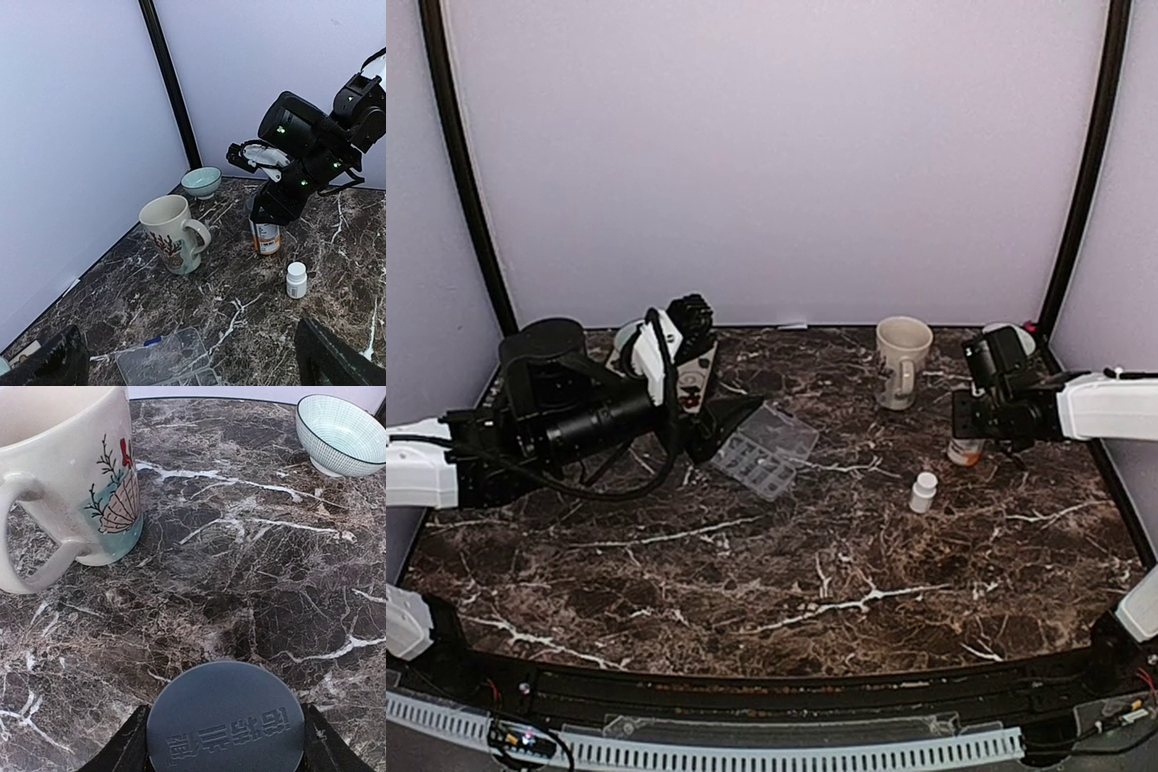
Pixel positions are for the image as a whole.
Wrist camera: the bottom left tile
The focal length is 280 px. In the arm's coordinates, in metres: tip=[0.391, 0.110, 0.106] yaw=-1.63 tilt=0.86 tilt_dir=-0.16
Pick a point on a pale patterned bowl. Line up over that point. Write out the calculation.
Pale patterned bowl: at (344, 434)
Where the gripper would land: (225, 719)
Gap right in the picture ≈ 0.146 m
Gap up in the picture ≈ 0.269 m
Picture right, in the arm's axes = (cos(yaw), sin(yaw)) = (cos(-1.63), sin(-1.63)) = (-0.059, -0.998)
Picture up, in the arm's axes = (-sin(yaw), cos(yaw)) = (0.998, -0.059)
Move = gap right × picture right + gap up × picture up = 0.146 × (-0.059, -0.998) + 0.269 × (0.998, -0.059) = (0.260, -0.162) m
New position = tip + move = (0.391, 0.110) + (0.260, -0.162) = (0.651, -0.052) m
Distance to move = √(0.260² + (-0.162)²) = 0.306 m
Lined up before moving (within 0.02 m)? 0.306 ≥ 0.02, so no
